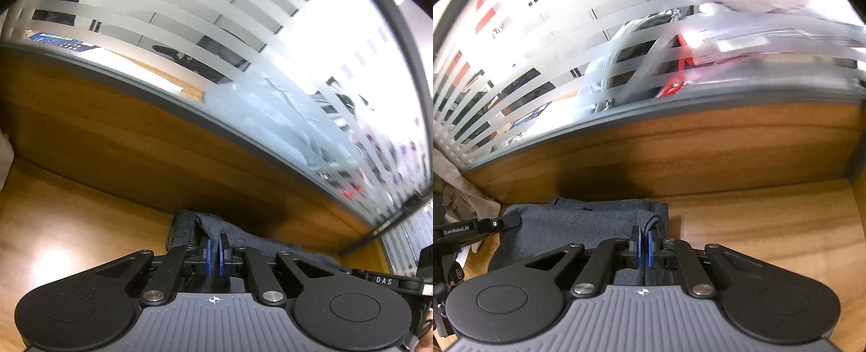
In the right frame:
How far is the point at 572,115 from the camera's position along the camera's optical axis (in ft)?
0.663

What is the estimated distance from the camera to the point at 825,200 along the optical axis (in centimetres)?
17.1

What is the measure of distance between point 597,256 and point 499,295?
0.044m

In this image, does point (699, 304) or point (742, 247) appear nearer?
point (699, 304)

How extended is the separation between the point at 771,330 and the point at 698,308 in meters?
0.023

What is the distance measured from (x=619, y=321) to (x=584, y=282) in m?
0.021

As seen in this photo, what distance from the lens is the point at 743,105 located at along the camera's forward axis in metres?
0.143

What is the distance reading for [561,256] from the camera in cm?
7.8

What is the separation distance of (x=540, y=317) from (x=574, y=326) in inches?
0.41

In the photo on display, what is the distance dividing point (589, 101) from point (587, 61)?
0.149ft

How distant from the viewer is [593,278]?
6.1cm

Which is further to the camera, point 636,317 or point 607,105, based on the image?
point 607,105

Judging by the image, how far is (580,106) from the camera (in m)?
0.202

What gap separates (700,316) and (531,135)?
0.261 metres

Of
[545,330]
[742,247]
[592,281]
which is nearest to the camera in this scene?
[545,330]

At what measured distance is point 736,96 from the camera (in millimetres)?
139

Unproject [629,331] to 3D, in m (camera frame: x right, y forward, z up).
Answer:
(-0.006, 0.041, -0.037)

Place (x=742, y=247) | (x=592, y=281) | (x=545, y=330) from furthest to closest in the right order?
(x=742, y=247) > (x=592, y=281) > (x=545, y=330)

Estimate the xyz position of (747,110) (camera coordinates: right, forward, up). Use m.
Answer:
(0.079, 0.147, 0.063)

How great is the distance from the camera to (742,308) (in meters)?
0.045

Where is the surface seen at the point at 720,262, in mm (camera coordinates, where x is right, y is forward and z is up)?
(27, 72, -31)

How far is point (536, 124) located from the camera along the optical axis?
0.713 feet

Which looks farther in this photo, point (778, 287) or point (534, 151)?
point (534, 151)
